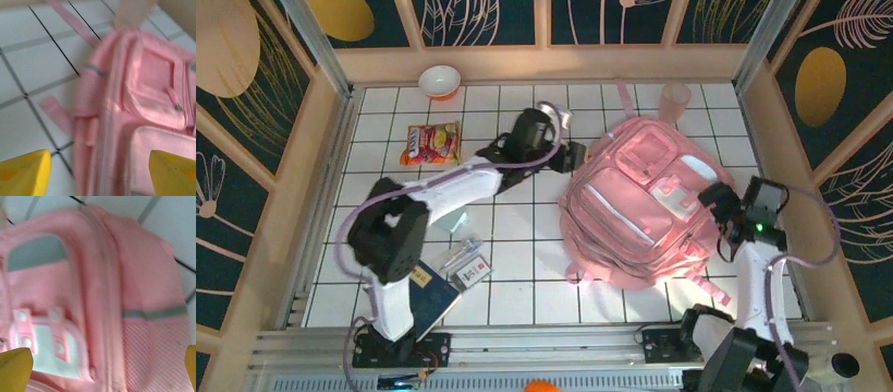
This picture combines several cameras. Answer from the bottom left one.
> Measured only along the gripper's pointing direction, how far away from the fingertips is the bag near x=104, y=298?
0.07 meters.
